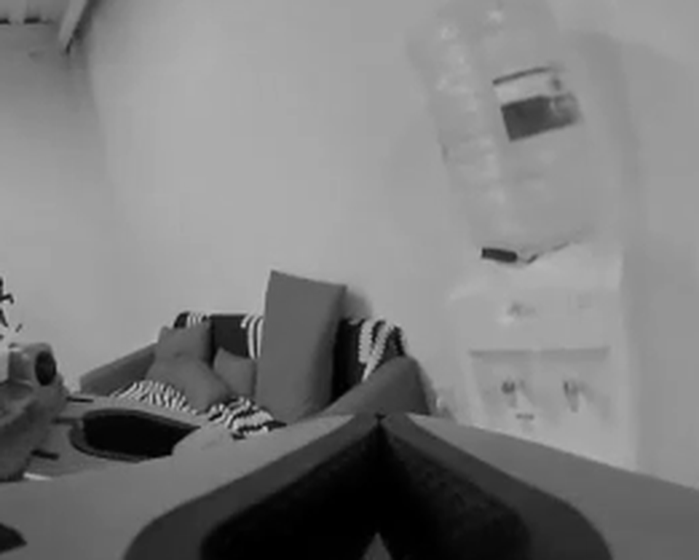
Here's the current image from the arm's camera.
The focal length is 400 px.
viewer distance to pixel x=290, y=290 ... 1.43 meters
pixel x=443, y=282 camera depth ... 1.09 meters
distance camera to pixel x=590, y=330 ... 0.57 meters
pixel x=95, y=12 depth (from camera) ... 2.17 meters
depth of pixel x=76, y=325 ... 2.51 meters
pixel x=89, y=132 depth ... 2.58 meters
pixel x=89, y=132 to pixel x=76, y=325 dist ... 1.35 meters
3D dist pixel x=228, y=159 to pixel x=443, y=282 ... 1.00 meters
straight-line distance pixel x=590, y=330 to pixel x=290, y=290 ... 1.04 meters
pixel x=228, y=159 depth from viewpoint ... 1.55 meters
